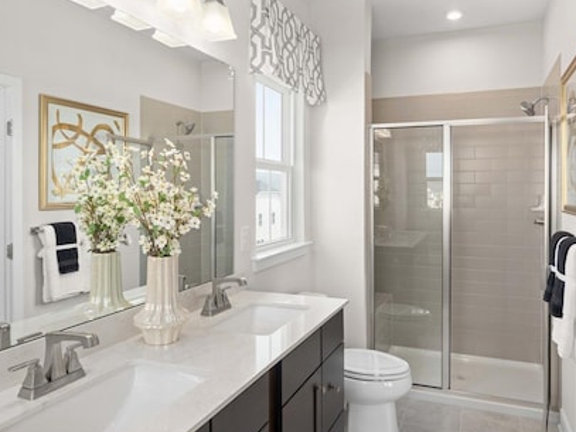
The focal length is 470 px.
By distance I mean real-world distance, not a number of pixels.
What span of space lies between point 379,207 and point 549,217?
1079 millimetres

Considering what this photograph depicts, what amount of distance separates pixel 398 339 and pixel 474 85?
199cm

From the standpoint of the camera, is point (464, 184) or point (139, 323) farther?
point (464, 184)

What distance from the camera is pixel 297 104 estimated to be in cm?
313

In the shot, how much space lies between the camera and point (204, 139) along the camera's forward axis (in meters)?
2.08

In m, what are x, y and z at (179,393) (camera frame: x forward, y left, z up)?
(1.32, 0.30, -0.49)

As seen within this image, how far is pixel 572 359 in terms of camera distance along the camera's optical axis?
208cm

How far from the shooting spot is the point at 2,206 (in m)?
1.26

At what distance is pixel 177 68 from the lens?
1936 mm

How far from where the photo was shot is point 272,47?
253 cm

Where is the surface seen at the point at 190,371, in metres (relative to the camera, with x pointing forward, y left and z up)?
(1.33, 0.27, -0.44)

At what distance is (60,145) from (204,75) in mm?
840

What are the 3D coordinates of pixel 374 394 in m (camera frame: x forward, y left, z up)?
(2.43, -0.46, -0.94)

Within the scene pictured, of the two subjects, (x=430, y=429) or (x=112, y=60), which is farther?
(x=430, y=429)

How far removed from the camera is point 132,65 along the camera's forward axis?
1709 mm

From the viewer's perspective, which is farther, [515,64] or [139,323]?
[515,64]

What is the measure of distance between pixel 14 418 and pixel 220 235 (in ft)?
4.00

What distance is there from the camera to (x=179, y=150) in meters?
1.91

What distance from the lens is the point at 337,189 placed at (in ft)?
10.4

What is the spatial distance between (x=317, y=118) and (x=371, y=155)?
1.46 feet

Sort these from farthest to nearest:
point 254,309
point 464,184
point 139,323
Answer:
point 464,184 > point 254,309 > point 139,323

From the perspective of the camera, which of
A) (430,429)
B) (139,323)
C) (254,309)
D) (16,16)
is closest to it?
(16,16)

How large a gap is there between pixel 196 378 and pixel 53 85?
3.03 ft
